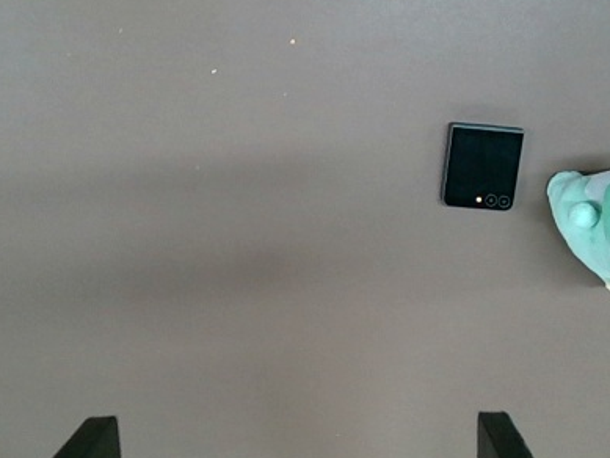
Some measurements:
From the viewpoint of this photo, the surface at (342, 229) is 63 cm away.
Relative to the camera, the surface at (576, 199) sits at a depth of 54 cm.
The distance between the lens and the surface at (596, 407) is 66 cm.
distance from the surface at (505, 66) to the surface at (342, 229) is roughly 23 cm
